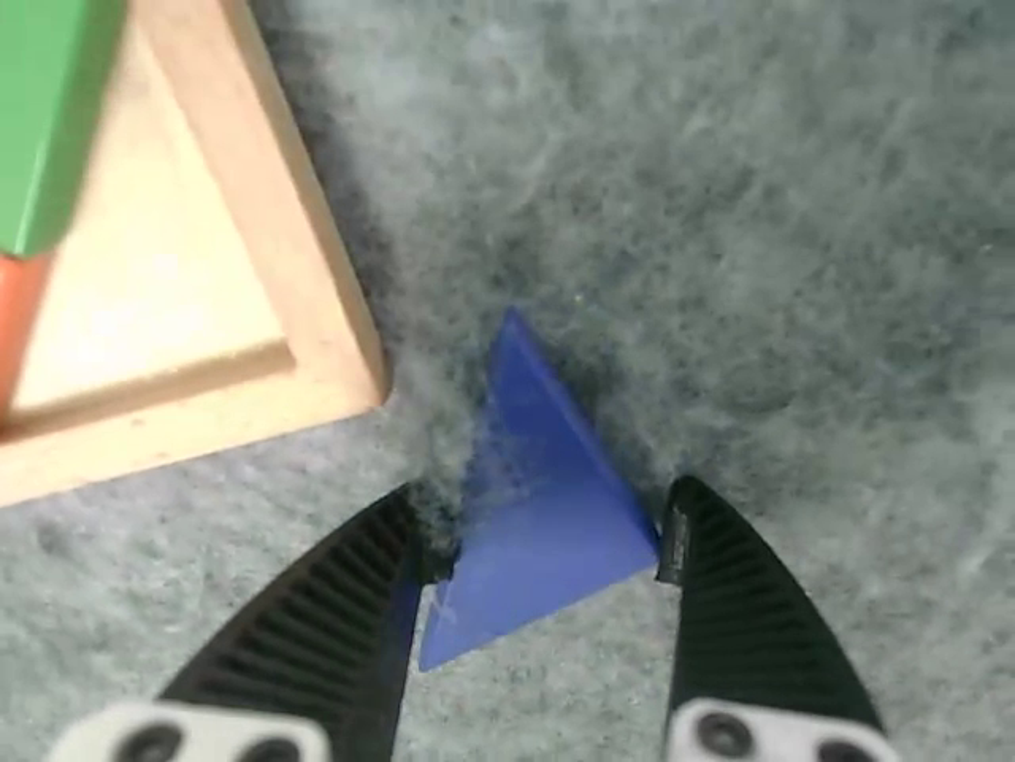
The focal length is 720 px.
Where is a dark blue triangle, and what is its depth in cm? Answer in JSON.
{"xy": [533, 478], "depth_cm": 11.0}
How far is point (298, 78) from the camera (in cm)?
9.3
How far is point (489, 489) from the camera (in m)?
0.11
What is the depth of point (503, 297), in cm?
10.5
